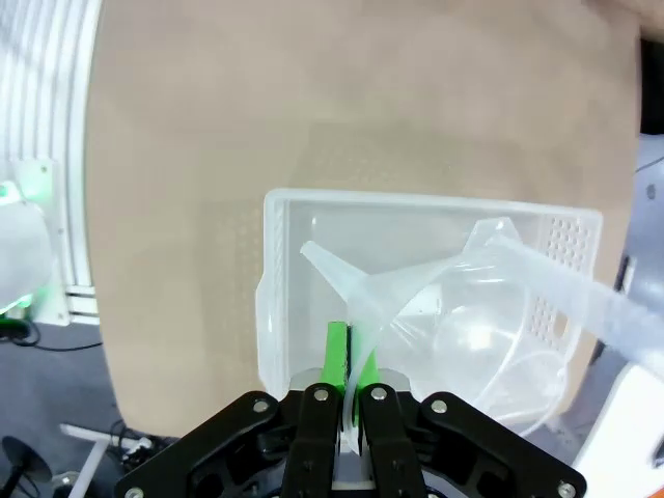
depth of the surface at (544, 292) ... 0.253 m
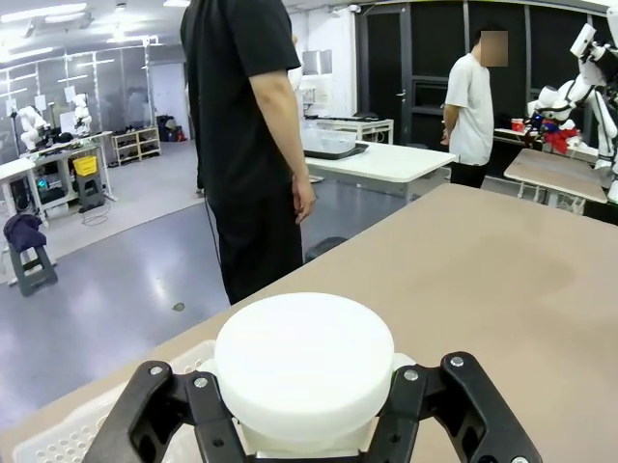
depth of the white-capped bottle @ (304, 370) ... 0.088 m
